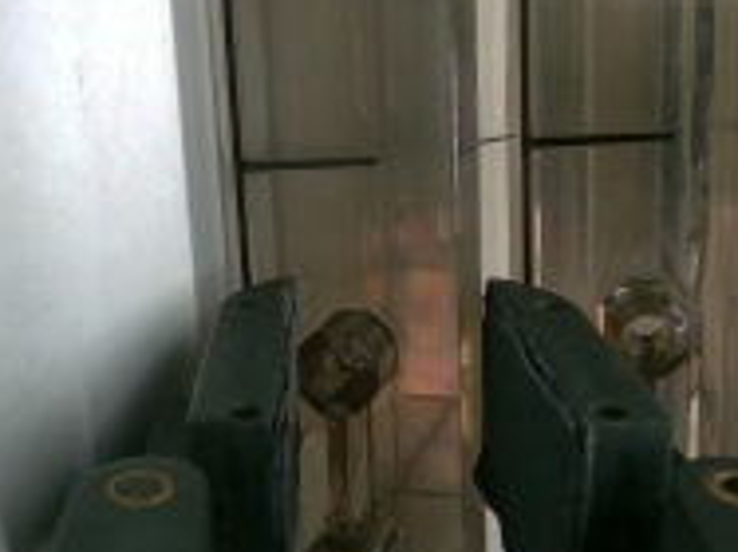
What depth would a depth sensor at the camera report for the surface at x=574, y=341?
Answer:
85 mm
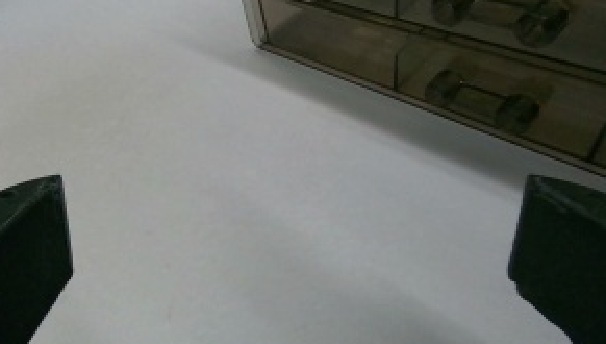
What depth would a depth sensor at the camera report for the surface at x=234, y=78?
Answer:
221 mm
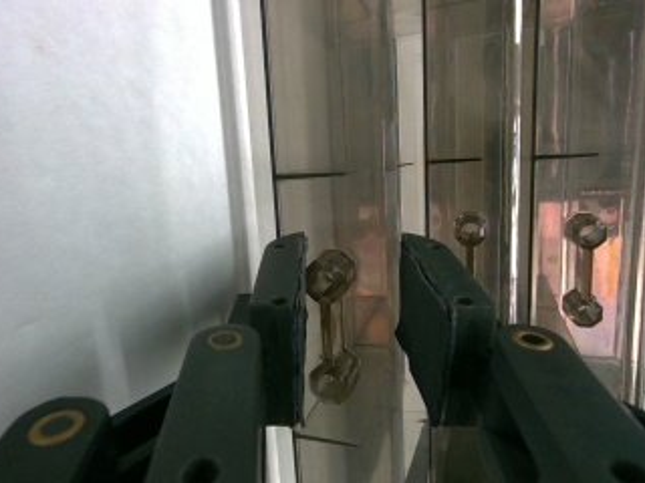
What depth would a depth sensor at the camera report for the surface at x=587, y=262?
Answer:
137 mm
